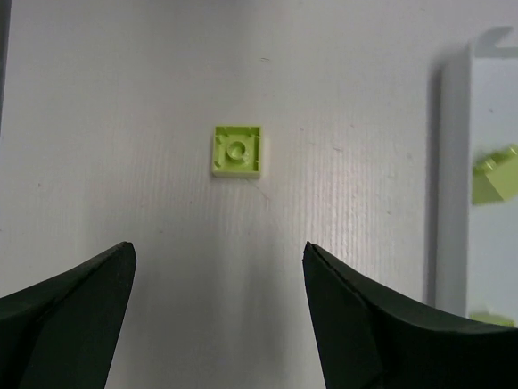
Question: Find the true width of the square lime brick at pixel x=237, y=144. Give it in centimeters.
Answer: about 3 cm

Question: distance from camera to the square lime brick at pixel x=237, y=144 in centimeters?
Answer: about 23 cm

